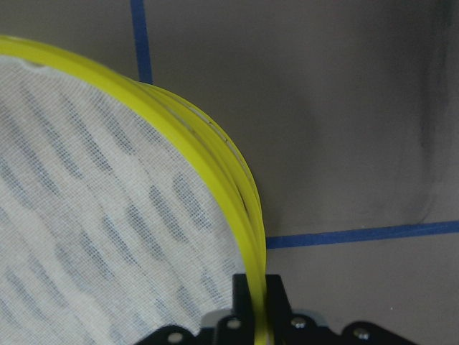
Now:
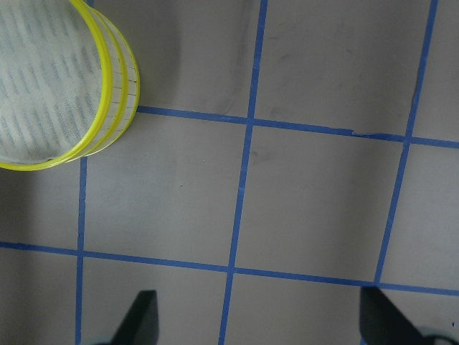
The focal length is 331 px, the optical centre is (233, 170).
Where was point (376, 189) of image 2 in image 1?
out of view
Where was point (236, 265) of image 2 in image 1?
out of view
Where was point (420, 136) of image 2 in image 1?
out of view
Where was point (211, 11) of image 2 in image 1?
[373, 45]
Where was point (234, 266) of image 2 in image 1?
out of view
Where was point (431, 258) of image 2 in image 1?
out of view
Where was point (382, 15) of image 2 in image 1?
out of view
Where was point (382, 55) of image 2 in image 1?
out of view
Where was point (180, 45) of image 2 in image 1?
[323, 117]
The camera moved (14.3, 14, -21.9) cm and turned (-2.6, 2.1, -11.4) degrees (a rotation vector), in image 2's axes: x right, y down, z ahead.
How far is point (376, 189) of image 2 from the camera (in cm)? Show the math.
Same point in image 1: out of view, so can't triangulate
Estimated depth ~ 51.0 cm
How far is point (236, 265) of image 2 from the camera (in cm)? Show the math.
Same point in image 1: out of view, so can't triangulate
Estimated depth ~ 53.6 cm
